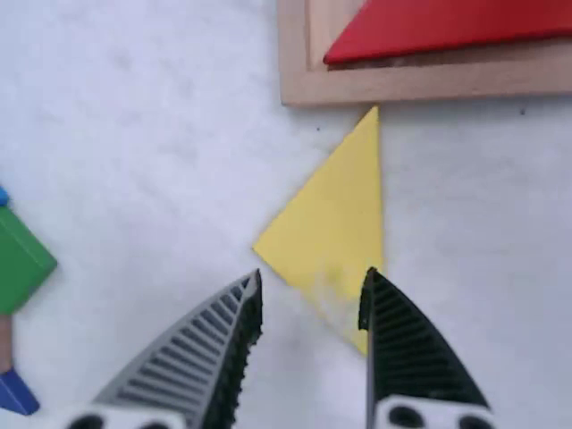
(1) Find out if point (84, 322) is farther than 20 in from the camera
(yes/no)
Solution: No
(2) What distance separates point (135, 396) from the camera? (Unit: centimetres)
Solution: 8.1 cm
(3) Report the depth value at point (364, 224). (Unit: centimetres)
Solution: 15.6 cm
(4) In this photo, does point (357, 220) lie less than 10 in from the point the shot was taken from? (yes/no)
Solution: Yes
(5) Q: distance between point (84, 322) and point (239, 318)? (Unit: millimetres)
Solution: 122 mm
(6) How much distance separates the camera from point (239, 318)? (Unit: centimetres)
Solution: 10.5 cm
